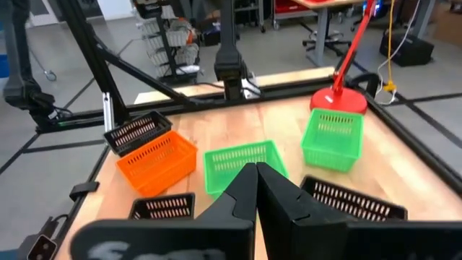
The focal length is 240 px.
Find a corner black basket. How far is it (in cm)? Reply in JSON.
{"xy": [170, 206], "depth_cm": 41.8}
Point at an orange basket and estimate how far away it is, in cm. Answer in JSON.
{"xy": [159, 163], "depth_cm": 55.5}
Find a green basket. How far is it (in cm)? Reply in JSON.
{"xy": [333, 136], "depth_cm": 55.4}
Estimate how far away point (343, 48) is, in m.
2.90
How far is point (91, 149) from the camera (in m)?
2.01
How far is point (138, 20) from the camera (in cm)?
233.6
